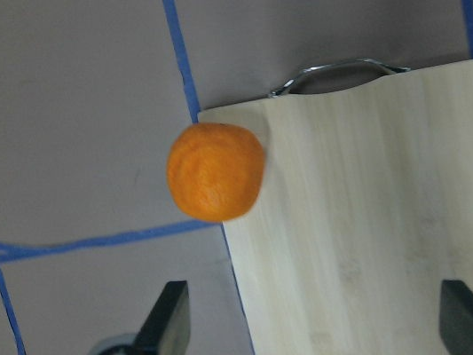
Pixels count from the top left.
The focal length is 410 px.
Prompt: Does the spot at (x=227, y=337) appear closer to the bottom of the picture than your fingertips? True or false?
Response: True.

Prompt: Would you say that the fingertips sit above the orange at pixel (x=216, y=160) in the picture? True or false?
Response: False.

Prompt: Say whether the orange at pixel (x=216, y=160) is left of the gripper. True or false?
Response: True.

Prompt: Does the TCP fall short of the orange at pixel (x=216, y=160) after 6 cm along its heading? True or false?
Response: True.

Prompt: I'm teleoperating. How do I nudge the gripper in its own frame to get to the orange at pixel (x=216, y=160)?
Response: Left 5.6 cm, up 3.2 cm and forward 12.6 cm.

